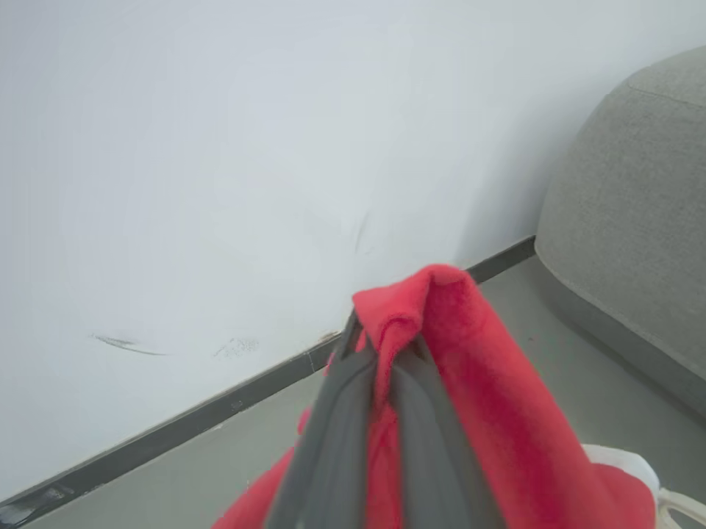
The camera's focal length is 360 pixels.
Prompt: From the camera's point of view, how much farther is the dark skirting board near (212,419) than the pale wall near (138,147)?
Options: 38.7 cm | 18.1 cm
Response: 18.1 cm

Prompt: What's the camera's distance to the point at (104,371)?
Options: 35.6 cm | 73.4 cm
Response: 35.6 cm

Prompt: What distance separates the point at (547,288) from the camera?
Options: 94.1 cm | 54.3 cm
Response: 54.3 cm

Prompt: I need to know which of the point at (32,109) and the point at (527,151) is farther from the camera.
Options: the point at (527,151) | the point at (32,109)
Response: the point at (527,151)

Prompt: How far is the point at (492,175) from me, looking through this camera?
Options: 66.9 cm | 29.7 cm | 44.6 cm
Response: 44.6 cm

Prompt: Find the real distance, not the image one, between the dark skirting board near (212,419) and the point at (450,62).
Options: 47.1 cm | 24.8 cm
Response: 47.1 cm

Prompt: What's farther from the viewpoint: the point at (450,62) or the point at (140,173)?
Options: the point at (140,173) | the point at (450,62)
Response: the point at (450,62)

